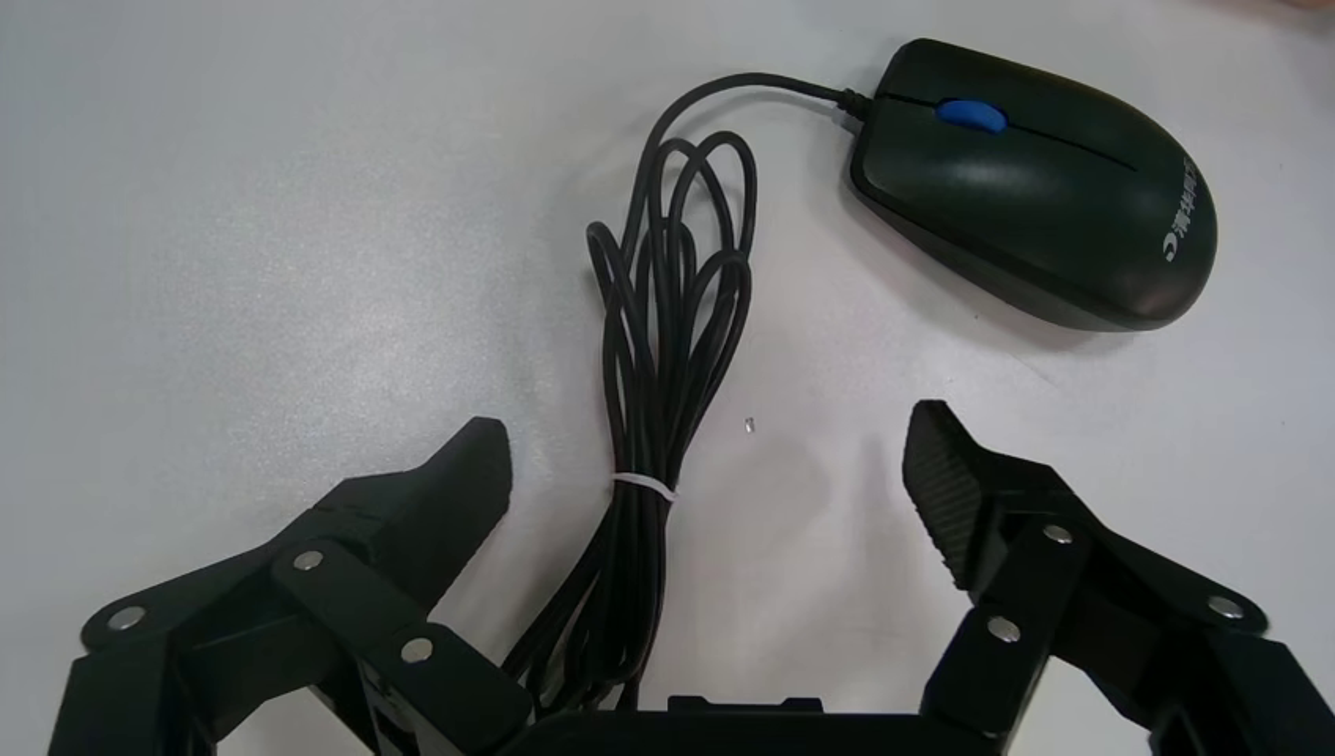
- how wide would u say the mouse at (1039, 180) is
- 6 centimetres
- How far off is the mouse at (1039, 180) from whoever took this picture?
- 19 centimetres
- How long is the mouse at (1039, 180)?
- 11 centimetres
